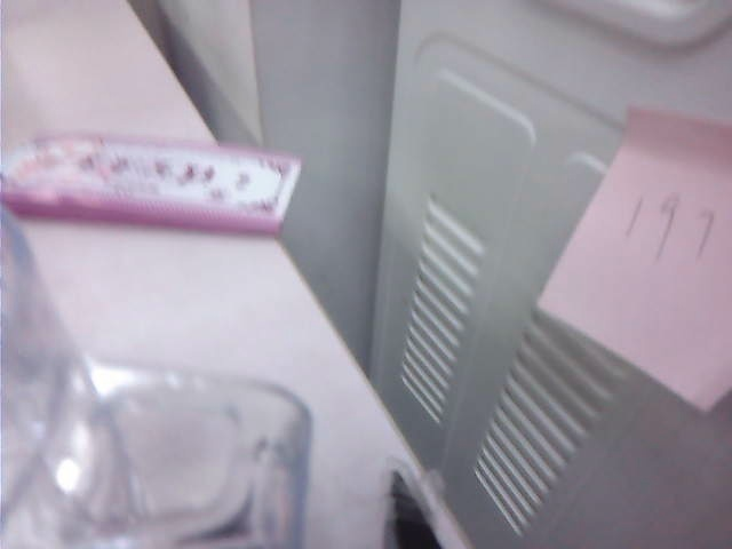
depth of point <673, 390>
The camera is 14.8 cm from point <673, 390>.
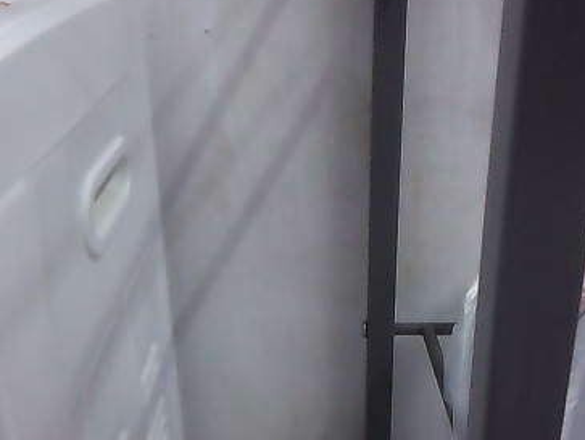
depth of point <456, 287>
The camera is 54.4 cm from point <456, 287>.
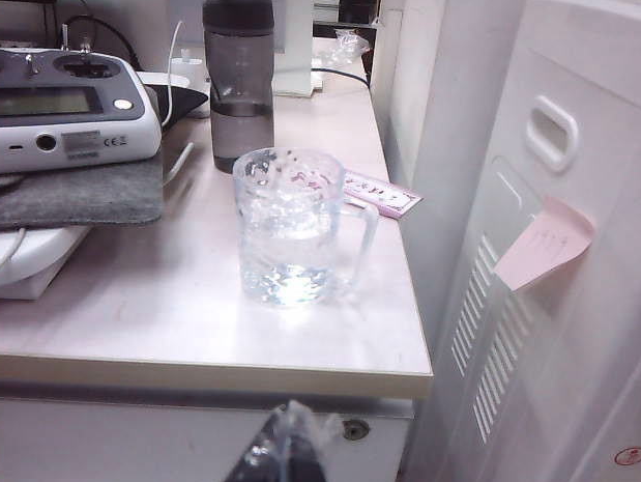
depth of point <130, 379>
The camera is 31.4 cm from point <130, 379>.
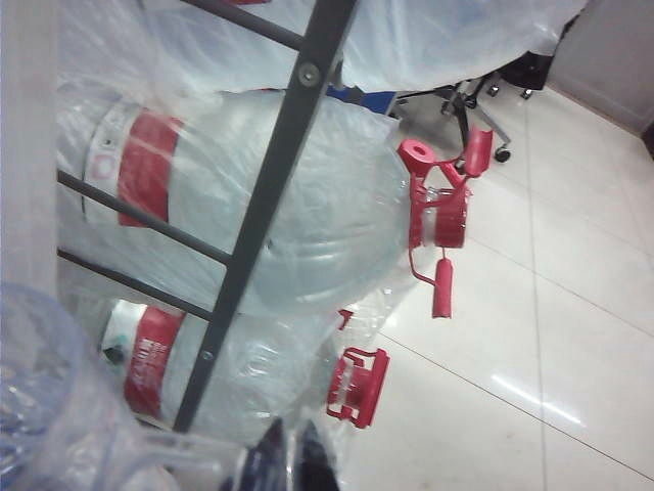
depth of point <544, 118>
The camera is 227.3 cm from point <544, 118>.
